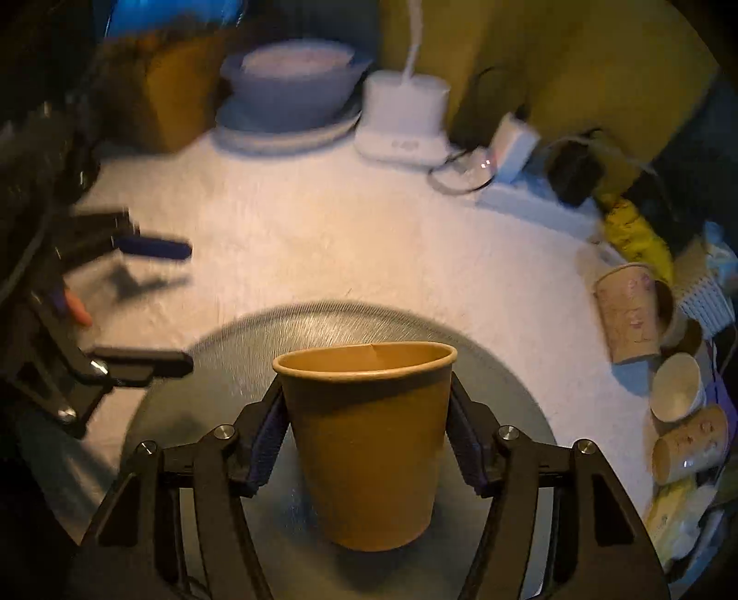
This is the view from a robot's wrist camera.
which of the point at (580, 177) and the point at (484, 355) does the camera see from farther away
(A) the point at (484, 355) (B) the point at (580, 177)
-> B
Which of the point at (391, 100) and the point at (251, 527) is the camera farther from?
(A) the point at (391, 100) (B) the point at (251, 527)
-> A
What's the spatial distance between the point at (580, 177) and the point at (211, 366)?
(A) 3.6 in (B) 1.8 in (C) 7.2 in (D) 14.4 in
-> D
